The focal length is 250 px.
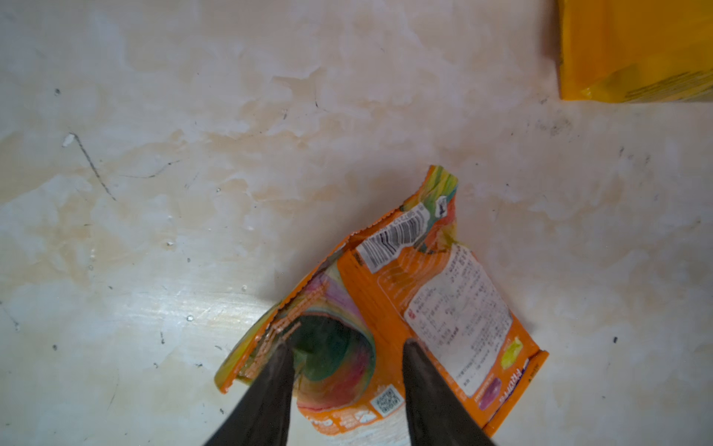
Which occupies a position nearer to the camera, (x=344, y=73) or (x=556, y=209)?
(x=344, y=73)

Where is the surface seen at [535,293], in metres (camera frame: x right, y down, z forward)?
(0.126, 0.051, 0.166)

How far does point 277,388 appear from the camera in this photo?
75mm

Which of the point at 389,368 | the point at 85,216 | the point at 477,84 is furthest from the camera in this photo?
the point at 477,84

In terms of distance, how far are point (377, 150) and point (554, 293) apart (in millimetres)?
150

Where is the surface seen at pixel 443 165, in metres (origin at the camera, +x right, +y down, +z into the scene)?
(0.059, -0.026, 0.151)

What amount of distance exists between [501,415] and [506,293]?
2.51 inches

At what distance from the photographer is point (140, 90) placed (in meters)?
0.12

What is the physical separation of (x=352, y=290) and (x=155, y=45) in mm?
147

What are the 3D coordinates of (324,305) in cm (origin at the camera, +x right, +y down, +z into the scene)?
(-0.9, 3.7, 10.4)

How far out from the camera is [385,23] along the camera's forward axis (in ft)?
0.46

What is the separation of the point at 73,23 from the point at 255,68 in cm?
8.5

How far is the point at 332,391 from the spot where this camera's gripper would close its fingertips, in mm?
26

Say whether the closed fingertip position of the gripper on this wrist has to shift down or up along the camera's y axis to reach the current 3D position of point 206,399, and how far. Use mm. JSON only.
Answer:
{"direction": "down", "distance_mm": 49}

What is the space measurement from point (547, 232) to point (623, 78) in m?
0.09

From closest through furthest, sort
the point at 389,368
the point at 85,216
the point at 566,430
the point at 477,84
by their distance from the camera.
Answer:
the point at 389,368 < the point at 85,216 < the point at 477,84 < the point at 566,430

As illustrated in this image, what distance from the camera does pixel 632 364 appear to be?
181mm

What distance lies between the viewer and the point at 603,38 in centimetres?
12.1

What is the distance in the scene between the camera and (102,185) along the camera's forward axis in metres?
0.13

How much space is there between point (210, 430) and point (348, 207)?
143 mm

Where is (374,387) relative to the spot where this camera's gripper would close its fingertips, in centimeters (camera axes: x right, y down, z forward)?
(1.3, 2.0, 1.2)

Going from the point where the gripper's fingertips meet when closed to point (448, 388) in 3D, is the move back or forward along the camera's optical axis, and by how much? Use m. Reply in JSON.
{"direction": "back", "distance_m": 0.026}

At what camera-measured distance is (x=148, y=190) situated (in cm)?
12.9

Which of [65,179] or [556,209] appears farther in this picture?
[556,209]

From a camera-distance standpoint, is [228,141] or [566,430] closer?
[228,141]

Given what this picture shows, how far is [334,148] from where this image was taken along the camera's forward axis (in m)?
0.14

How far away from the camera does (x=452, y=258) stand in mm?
124
